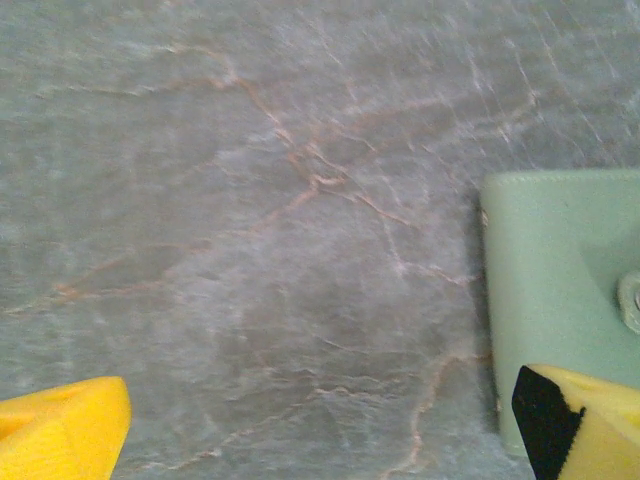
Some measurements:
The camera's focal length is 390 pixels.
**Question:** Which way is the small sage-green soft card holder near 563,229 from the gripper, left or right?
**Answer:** Right.

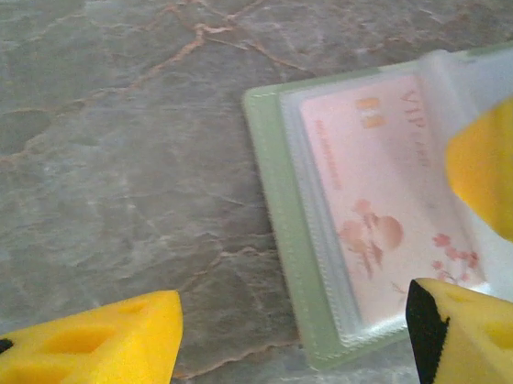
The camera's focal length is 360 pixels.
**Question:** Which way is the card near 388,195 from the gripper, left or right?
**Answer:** Right.

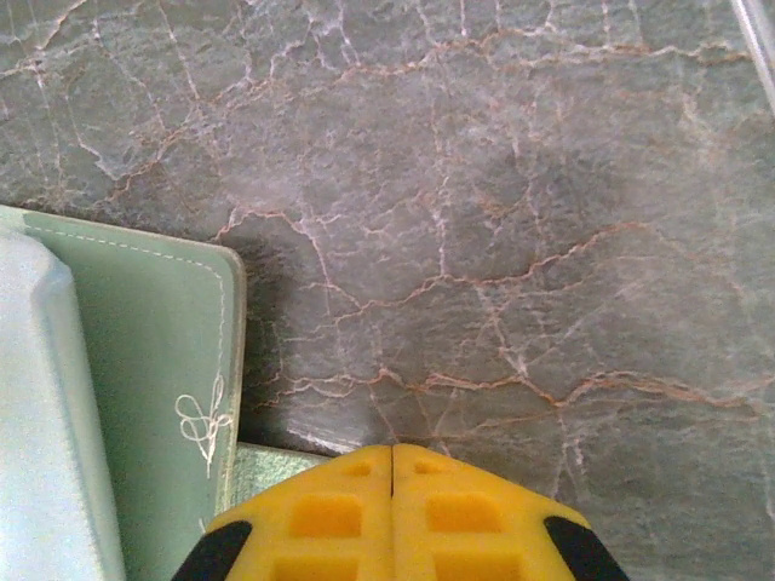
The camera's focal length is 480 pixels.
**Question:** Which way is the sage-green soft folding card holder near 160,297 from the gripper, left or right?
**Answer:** Left.

